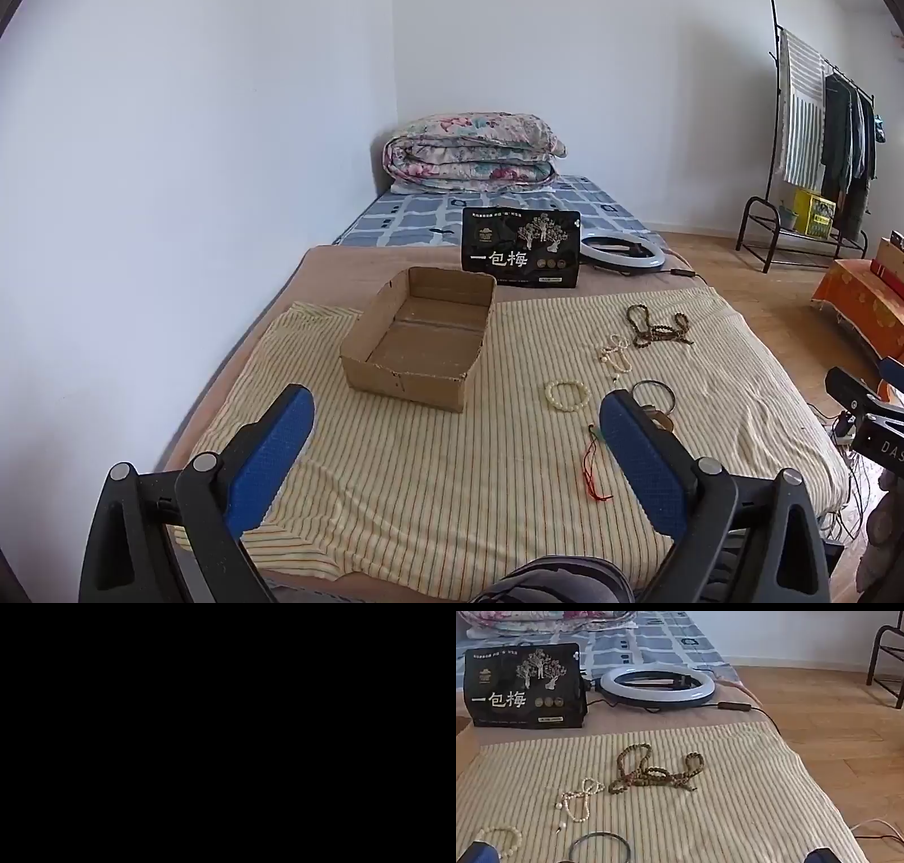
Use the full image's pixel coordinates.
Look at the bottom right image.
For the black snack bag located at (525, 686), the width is 15.7 cm.
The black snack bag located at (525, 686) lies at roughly 64.9 cm from the camera.
